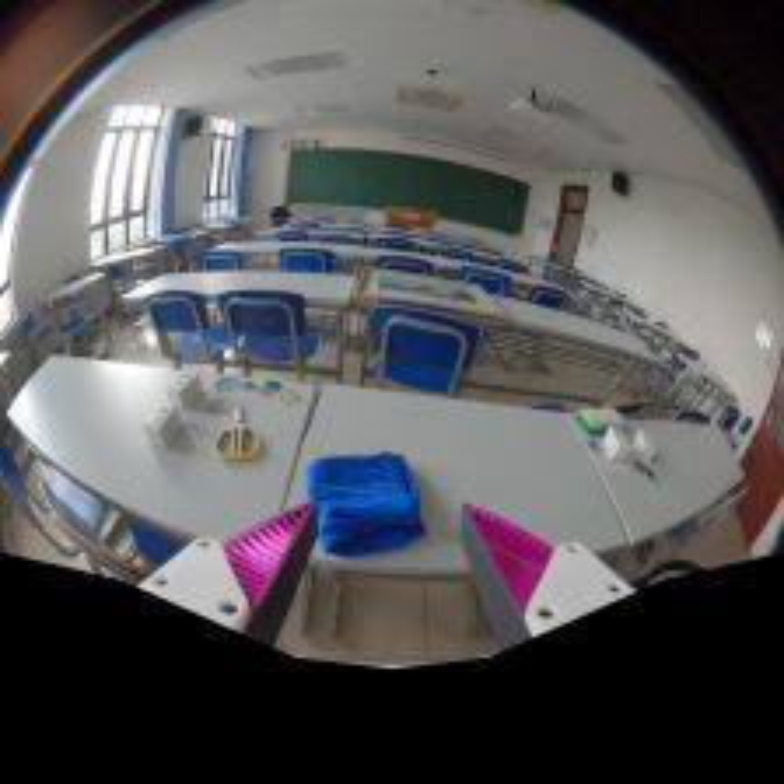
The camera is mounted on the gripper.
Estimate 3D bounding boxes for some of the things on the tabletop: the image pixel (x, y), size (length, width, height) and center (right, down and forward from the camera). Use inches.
- blue towel: [362, 502], [6.0, 5.6, 2.0], [-1.6, 6.0, 15.9] in

